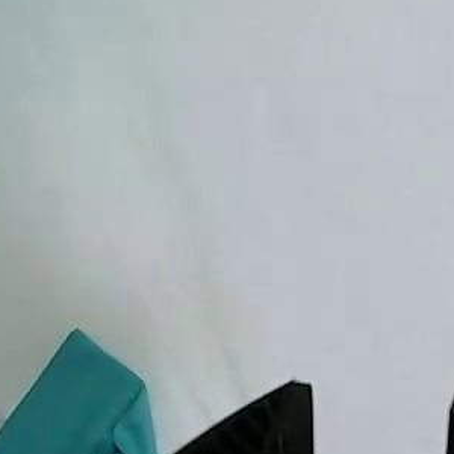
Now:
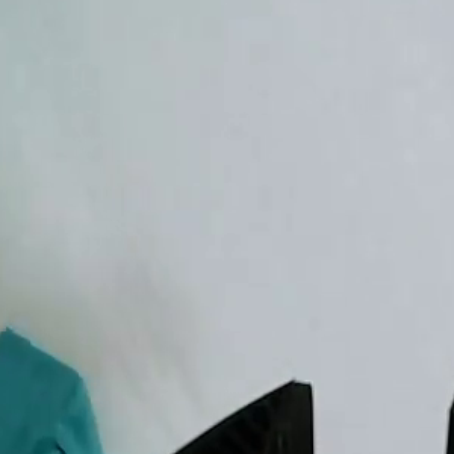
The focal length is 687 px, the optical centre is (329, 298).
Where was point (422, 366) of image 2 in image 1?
out of view
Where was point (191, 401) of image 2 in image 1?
hidden
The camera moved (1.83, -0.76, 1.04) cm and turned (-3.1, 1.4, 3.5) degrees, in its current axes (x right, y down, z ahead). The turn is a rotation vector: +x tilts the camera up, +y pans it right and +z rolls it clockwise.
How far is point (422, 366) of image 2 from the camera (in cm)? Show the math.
Same point in image 1: out of view, so can't triangulate
Depth by eye ≈ 27.5 cm
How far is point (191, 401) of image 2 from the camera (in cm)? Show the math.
Same point in image 1: hidden, so can't triangulate
Depth by eye ≈ 28.9 cm
